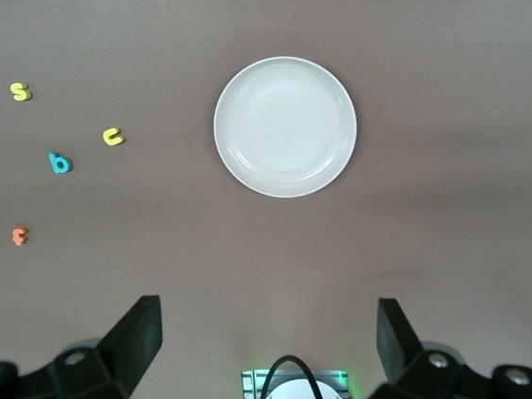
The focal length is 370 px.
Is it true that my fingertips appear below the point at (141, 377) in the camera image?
no
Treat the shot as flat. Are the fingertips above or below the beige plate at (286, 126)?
below
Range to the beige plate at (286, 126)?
53.0 cm
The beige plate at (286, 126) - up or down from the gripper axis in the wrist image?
up
